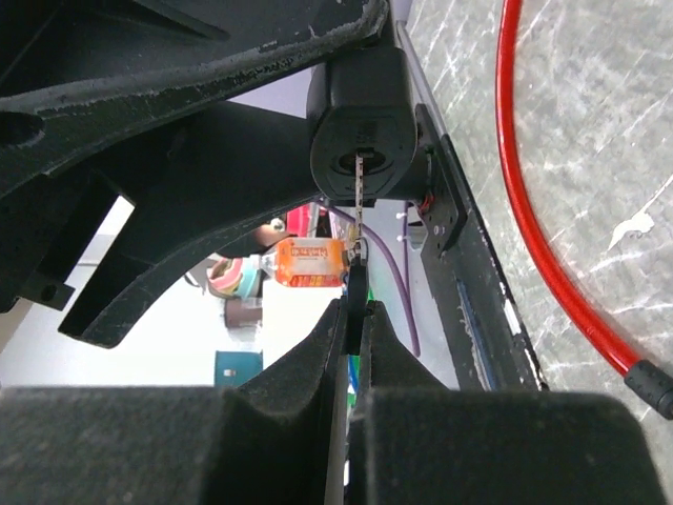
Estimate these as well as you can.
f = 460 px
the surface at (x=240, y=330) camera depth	326 centimetres.
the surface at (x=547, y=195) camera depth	31 centimetres.
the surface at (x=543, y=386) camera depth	31 centimetres.
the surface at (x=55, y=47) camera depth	11 centimetres.
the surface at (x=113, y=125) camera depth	10 centimetres.
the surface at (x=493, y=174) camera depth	39 centimetres.
